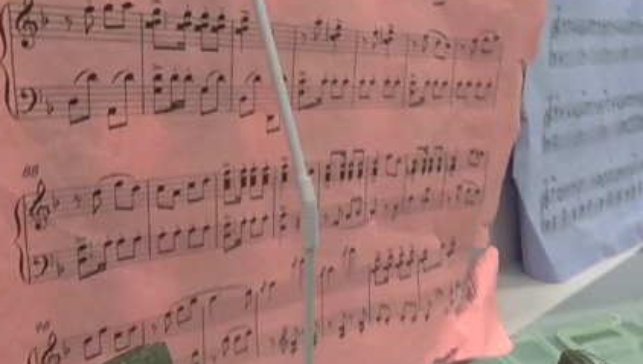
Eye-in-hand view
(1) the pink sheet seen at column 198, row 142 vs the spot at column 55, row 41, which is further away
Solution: The pink sheet seen at column 198, row 142
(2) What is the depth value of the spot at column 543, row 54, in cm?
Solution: About 30.5 cm
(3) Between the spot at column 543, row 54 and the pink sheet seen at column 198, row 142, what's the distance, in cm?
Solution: About 18.9 cm
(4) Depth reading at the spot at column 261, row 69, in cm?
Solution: About 19.2 cm
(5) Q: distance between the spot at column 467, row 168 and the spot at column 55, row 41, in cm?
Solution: About 15.8 cm
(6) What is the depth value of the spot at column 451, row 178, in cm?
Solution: About 25.5 cm
